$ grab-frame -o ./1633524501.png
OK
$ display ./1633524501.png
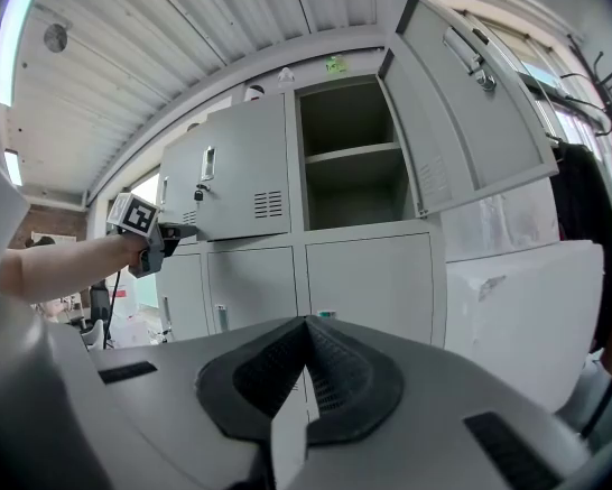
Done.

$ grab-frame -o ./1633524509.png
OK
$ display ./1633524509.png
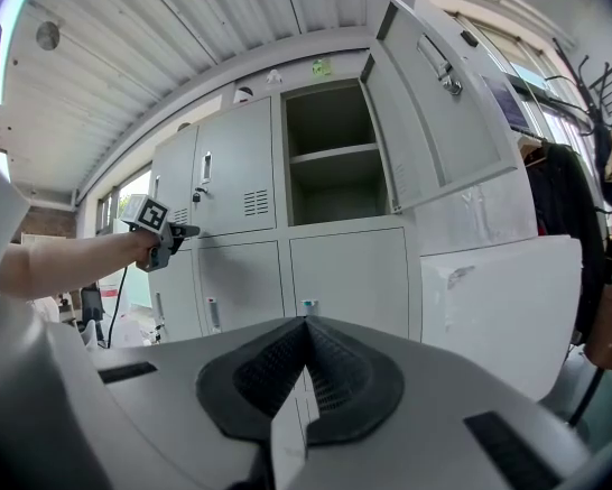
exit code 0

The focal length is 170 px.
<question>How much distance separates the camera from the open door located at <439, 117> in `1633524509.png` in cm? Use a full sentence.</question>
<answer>From the look of it, the open door located at <439, 117> in `1633524509.png` is 17.5 cm from the camera.</answer>
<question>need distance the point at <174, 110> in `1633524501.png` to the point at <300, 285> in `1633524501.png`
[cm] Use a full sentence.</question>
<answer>Between the point at <174, 110> in `1633524501.png` and the point at <300, 285> in `1633524501.png`, the distance is 189.0 cm.</answer>
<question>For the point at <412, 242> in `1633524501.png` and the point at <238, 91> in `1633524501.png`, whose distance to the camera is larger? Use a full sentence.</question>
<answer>Comparing the point at <238, 91> in `1633524501.png` and the point at <412, 242> in `1633524501.png`, the more distant object is the point at <238, 91> in `1633524501.png`.</answer>
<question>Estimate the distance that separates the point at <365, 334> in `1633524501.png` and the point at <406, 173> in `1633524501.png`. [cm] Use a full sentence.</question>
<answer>The direct distance between the point at <365, 334> in `1633524501.png` and the point at <406, 173> in `1633524501.png` works out to 50.6 cm.</answer>
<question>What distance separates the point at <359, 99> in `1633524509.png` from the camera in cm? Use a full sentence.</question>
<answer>The point at <359, 99> in `1633524509.png` sits 42.6 cm from the camera.</answer>
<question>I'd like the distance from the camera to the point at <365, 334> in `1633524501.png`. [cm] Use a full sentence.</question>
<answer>Along the camera's viewing axis, the point at <365, 334> in `1633524501.png` is 8.3 cm out.</answer>
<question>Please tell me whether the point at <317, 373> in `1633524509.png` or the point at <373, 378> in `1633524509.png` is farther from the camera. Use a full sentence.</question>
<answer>Between the point at <317, 373> in `1633524509.png` and the point at <373, 378> in `1633524509.png`, the more distant from the lens is the point at <317, 373> in `1633524509.png`.</answer>
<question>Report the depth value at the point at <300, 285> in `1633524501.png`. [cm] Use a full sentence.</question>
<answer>The photo places the point at <300, 285> in `1633524501.png` at a depth of 36.7 cm.</answer>
